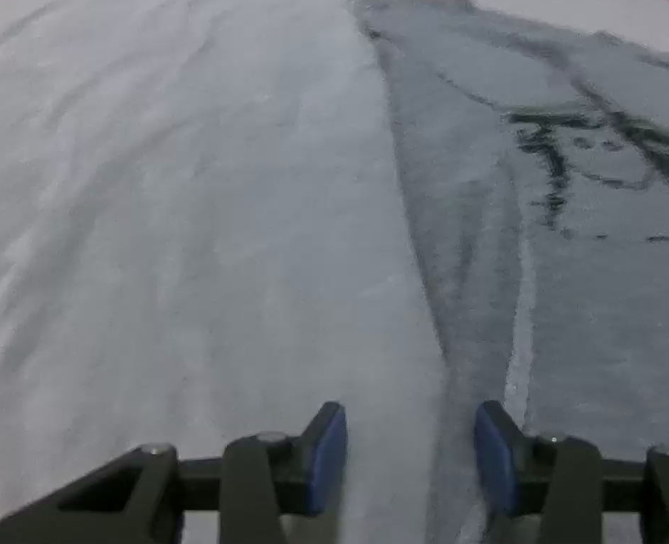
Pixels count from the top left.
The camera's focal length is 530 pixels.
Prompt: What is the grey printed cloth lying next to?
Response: A plain white cloth

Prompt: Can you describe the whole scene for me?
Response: A dark two-fingered gripper with blue pads reaches in from the bottom of the view. Beyond it, a plain whitish cloth covers the left side, and a grey fabric item with a dark line drawing on it lies on the right.

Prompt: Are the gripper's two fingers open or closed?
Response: Open

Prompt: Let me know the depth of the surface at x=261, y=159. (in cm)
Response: The surface at x=261, y=159 is at a depth of 25.8 centimeters.

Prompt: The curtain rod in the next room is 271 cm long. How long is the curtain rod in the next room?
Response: 271 cm

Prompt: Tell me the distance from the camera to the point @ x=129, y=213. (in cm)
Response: From the viewpoint of this photo, the point @ x=129, y=213 is 22.5 centimeters away.

